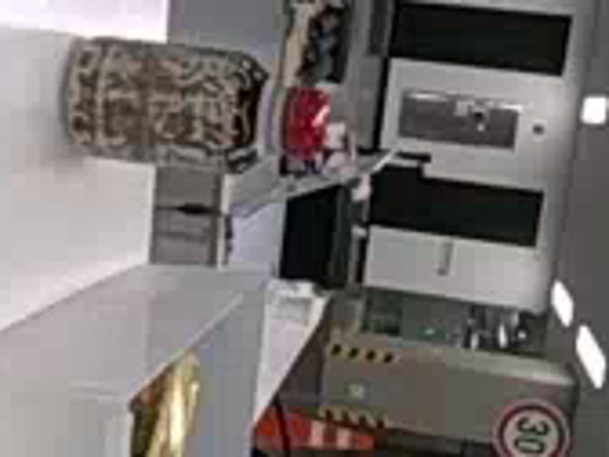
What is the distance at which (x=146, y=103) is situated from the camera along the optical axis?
39.7cm

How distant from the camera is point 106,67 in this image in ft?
1.32

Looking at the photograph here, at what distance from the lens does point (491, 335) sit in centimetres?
1033.1

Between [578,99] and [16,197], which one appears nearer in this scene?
[16,197]

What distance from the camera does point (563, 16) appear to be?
30.314 feet

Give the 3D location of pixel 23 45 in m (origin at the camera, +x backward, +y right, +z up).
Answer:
(-0.369, -0.132, 0.086)

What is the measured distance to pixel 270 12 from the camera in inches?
165.92

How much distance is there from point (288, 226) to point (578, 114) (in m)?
8.61

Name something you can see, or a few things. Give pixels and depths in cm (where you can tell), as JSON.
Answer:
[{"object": "bottle", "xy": [161, 99], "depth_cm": 39.6}, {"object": "gold tin", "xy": [175, 429]}]

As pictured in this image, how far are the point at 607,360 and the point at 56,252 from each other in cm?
730.4

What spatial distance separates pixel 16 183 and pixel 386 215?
384.04 inches

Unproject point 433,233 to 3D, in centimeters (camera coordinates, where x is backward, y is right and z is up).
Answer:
(-996.7, 163.5, -7.1)

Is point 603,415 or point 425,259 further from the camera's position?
point 425,259

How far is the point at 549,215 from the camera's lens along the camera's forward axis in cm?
964.7

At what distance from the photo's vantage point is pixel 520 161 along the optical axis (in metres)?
9.61

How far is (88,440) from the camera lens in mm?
313

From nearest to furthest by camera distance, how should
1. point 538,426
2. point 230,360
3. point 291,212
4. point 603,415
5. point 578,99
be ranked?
point 230,360 → point 291,212 → point 538,426 → point 603,415 → point 578,99

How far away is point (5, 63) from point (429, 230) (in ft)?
32.08
